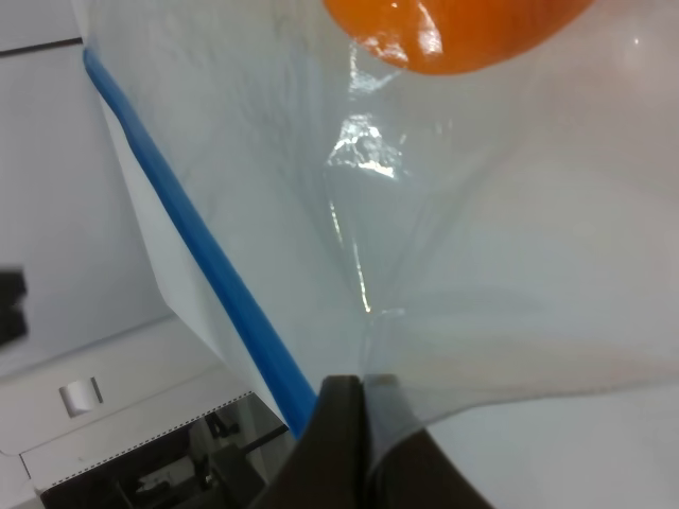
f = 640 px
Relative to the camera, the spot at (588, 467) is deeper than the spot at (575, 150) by 3.9 centimetres.
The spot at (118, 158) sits 74.1 centimetres from the camera.
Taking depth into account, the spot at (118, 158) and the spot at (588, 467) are 65.0 centimetres apart.
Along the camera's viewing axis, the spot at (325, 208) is 31.6 centimetres out.
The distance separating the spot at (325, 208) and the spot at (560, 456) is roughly 15.5 centimetres.
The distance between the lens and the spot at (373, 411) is 10.0 centimetres.
